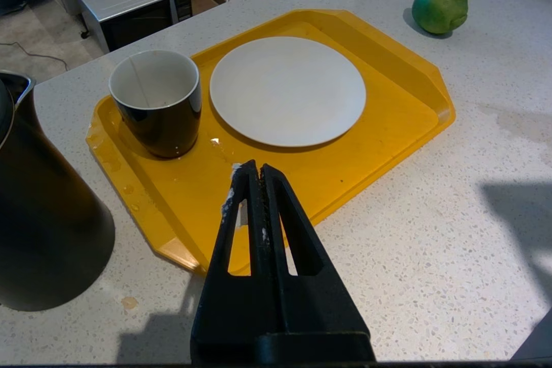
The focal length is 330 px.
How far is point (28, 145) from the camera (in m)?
0.218
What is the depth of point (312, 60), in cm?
47.5
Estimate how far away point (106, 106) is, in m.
0.430
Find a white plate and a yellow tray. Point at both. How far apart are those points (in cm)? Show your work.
White plate: at (286, 89), depth ≈ 45.2 cm
Yellow tray: at (411, 117), depth ≈ 43.4 cm
Difference across the image ≈ 16.8 cm
Depth difference = 45.2 − 43.4 = 1.8 cm
Distance = √(difference across the image² + depth difference²) = √(16.8² + 1.8²) = 16.9 cm
